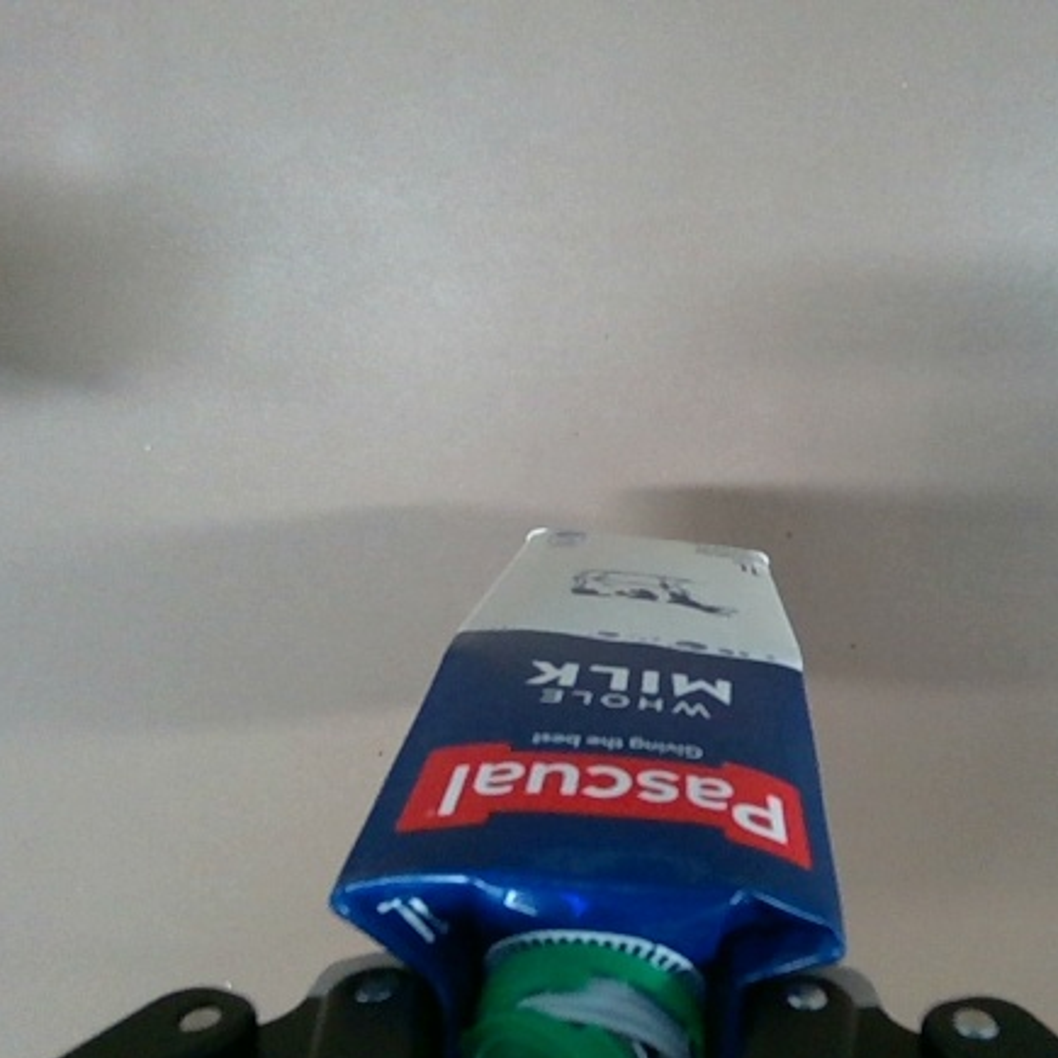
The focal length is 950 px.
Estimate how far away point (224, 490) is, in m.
0.390
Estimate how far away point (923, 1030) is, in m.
0.110
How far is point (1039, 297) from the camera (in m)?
0.367
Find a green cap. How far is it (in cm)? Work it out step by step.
Location: (584, 1039)
Edges: (465, 1049), (699, 1049)
Size in pixels = 699 − 465 = 234 px
Physical size ≈ 2.7 cm
Distance from the camera = focal length × physical size ÷ size in pixels = 950 × 2.7 ÷ 234 = 11.0 cm
